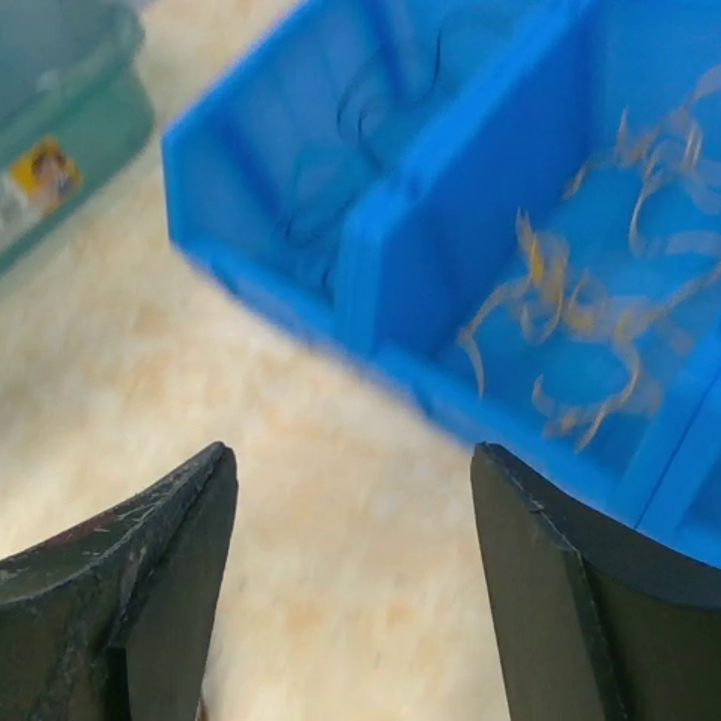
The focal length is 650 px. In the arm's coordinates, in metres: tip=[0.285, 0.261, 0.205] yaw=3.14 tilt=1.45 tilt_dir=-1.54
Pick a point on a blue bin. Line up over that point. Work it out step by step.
Blue bin: pixel (619, 60)
Where the gripper would land: (463, 622)
Offset right in the image ≈ 0.117 m
Offset up in the image ≈ 0.265 m
Image right, in the arm's axes = (cos(yaw), sin(yaw)) = (cos(3.14), sin(3.14)) = (-1.000, 0.002)
Image up, in the arm's axes = (-sin(yaw), cos(yaw)) = (-0.002, -1.000)
Move = offset right × image right + offset up × image up = 0.117 × (-1.000, 0.002) + 0.265 × (-0.002, -1.000) = (-0.118, -0.265) m
New position = tip + move = (0.285, 0.261) + (-0.118, -0.265) = (0.167, -0.004) m
Length of the move = √((-0.118)² + (-0.265)²) = 0.290 m
Already lined up (within 0.02 m)? 0.290 ≥ 0.02, so no
